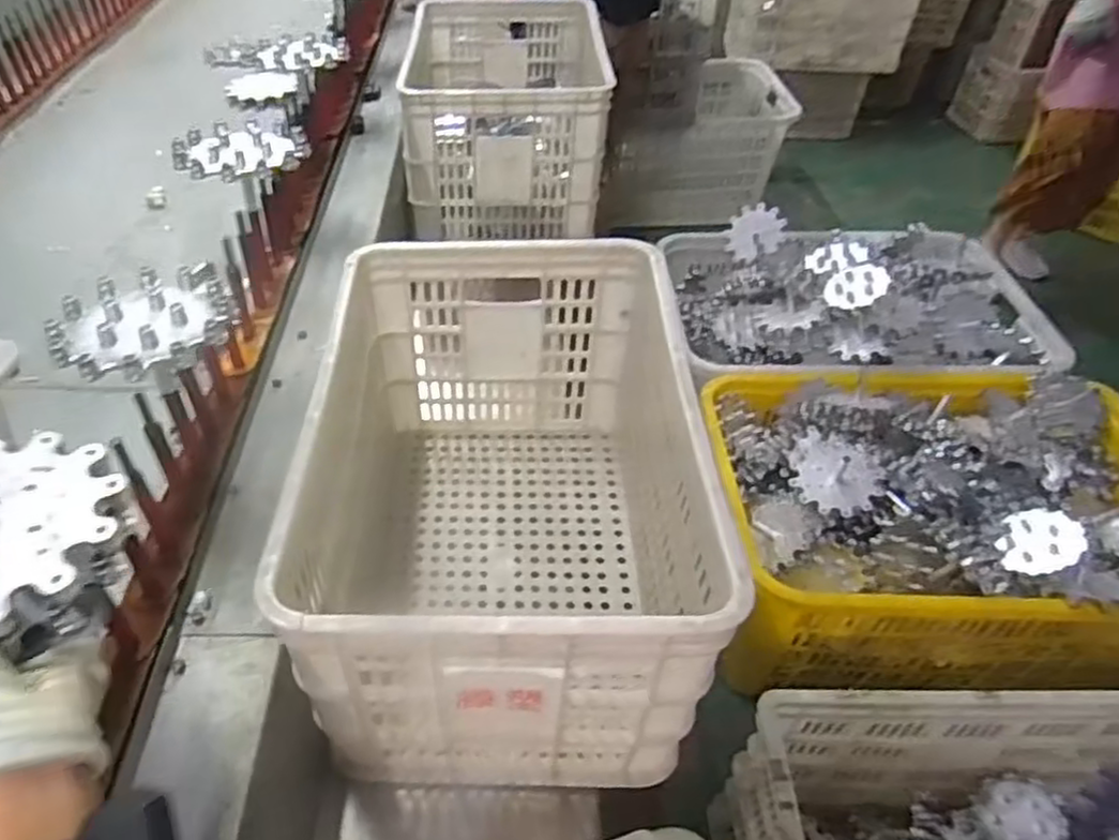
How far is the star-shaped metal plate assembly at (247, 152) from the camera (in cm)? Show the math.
Endpoints: (171, 155), (307, 148)
Physical size ≈ 15.7 cm
Size in the image = √((307 - 171)² + (155 - 148)²) = 136 px
Focal length ≈ 730 px
Depth = focal length · physical size / size in the image = 730 · 15.7 / 136 = 84.3 cm
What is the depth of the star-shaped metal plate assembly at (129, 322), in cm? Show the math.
Endpoints: (47, 349), (236, 305)
Physical size ≈ 16.7 cm
Size in the image = √((236 - 47)² + (349 - 305)²) = 194 px
Depth = focal length · physical size / size in the image = 730 · 16.7 / 194 = 62.8 cm
